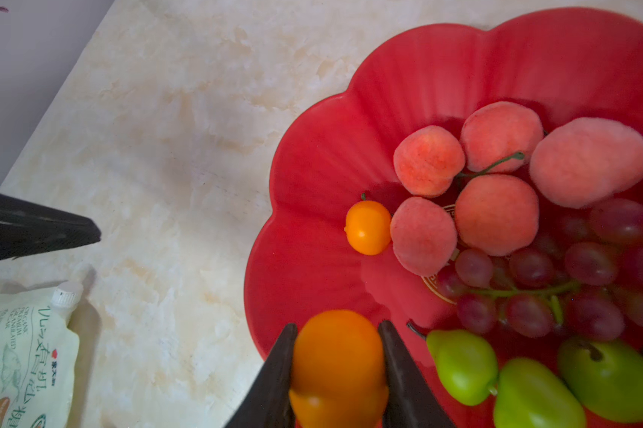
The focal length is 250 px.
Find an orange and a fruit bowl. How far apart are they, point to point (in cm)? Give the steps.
Orange: at (339, 389), depth ≈ 6.8 cm
Fruit bowl: at (570, 62), depth ≈ 13.6 cm
Difference across the image ≈ 17.0 cm
Depth difference = 13.6 − 6.8 = 6.8 cm
Straight-line distance = √(difference across the image² + depth difference²) = √(17.0² + 6.8²) = 18.3 cm
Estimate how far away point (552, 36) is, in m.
0.137
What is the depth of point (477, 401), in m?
0.122
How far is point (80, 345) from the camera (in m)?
0.249
